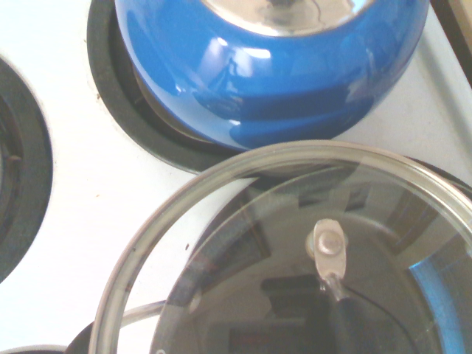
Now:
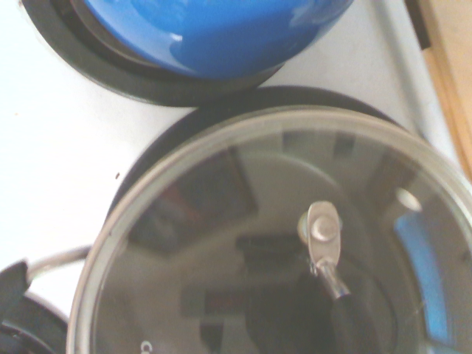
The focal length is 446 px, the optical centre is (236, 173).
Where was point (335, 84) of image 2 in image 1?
[393, 145]
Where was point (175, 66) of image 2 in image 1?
[235, 146]
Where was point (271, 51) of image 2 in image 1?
[324, 127]
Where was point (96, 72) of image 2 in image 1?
[165, 153]
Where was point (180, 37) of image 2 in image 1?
[238, 123]
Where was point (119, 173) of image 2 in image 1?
[188, 244]
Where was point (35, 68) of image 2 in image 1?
[112, 153]
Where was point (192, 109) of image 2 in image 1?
[253, 179]
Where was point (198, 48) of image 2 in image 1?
[255, 130]
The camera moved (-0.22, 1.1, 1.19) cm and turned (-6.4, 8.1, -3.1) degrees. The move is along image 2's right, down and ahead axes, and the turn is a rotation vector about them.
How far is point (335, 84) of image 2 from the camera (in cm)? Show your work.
In image 1: (393, 145)
Lens distortion: small
Corrected for the turn = (393, 145) rotated by (6.4, -8.1, 3.1) degrees = (329, 103)
Parallax in y = 103 - 84 = 19 px
Pixels from centre = 103 - 173 = -70 px
Depth = (focal length * move down - pixels from centre * move ahead) / parallax = (446 * 1.1 - (-70) * 1.19) / 19 = (490.6 - (-83.3)) / 19 = 573.9 / 19 = 30.2 cm
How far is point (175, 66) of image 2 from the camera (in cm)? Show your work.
In image 1: (235, 146)
Lens distortion: small
Corrected for the turn = (235, 146) rotated by (6.4, -8.1, 3.1) degrees = (174, 93)
Parallax in y = 93 - 66 = 27 px
Pixels from centre = 93 - 173 = -80 px
Depth = (focal length * move down - pixels from centre * move ahead) / parallax = (446 * 1.1 - (-80) * 1.19) / 27 = (490.6 - (-95.2)) / 27 = 585.8 / 27 = 21.7 cm
